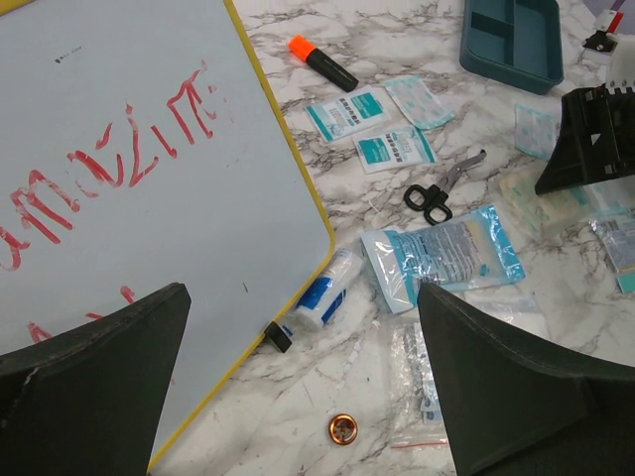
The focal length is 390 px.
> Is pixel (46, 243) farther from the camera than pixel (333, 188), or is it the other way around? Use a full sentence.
Between pixel (46, 243) and pixel (333, 188), the more distant from the lens is pixel (333, 188).
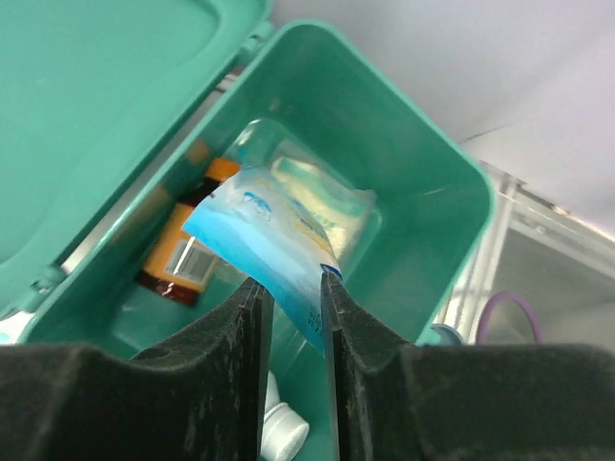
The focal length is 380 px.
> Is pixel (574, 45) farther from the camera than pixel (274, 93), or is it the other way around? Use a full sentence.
Between pixel (574, 45) and pixel (274, 93), the more distant from the lens is pixel (274, 93).
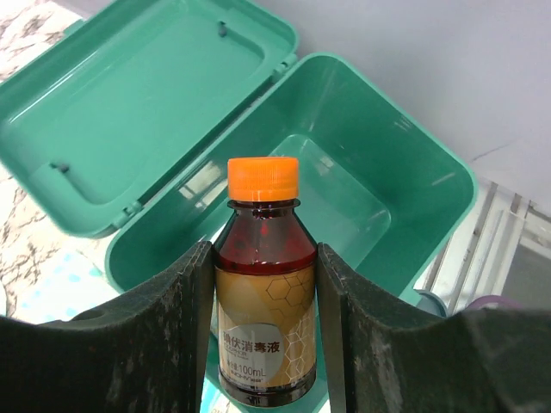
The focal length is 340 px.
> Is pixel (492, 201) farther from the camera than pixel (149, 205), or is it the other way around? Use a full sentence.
Between pixel (492, 201) and pixel (149, 205), the more distant from the lens is pixel (492, 201).
